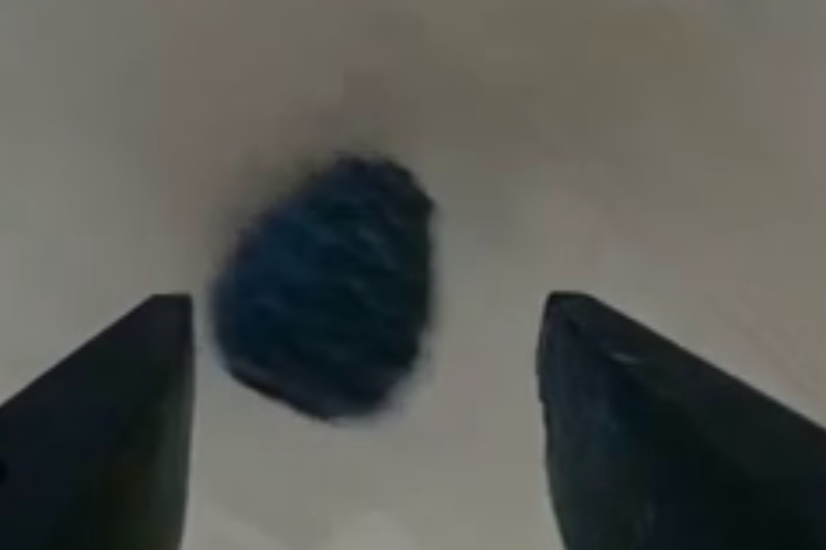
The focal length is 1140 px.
open gripper how much for the dark round berry?
Close to 1.0 inches.
